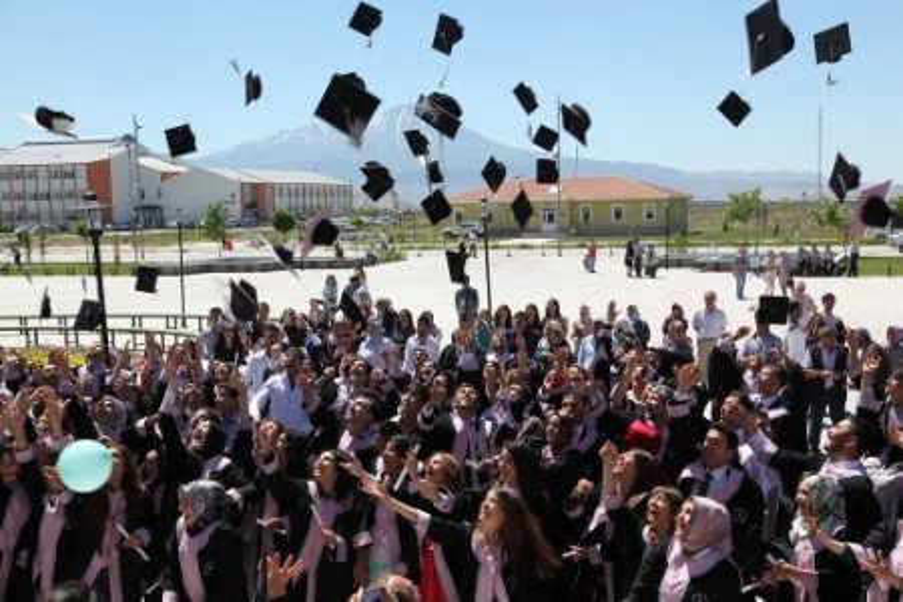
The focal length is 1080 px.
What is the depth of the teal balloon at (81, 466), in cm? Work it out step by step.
Edge pixels: (55, 465), (113, 465)
Real span ≈ 26.0 cm
Span in pixels = 113 - 55 = 58 px
Depth = focal length · real span / span in pixels = 1080 · 26.0 / 58 = 484.1 cm
